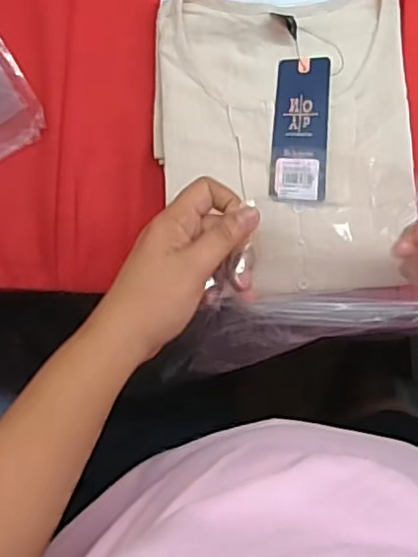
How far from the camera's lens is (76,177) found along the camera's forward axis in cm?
53.1

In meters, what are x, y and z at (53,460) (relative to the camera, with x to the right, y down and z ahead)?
(-0.090, 0.103, 0.403)

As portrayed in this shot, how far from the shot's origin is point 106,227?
1.783 ft

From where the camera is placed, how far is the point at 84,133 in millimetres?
524

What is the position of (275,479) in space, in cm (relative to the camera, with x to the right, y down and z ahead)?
(3.9, 10.7, 36.3)

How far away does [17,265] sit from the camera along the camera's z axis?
0.54 m

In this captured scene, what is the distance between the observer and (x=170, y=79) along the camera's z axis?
0.50m

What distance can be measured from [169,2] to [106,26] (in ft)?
0.20

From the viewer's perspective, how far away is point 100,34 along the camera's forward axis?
512 millimetres

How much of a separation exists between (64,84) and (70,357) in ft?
0.77

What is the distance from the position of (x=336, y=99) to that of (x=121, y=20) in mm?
198

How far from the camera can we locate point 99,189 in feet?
1.76

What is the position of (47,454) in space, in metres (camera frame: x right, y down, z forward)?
(-0.093, 0.099, 0.400)

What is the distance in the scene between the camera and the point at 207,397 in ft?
4.16

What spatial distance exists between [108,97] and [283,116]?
0.15m

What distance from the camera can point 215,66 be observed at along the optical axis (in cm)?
49.7
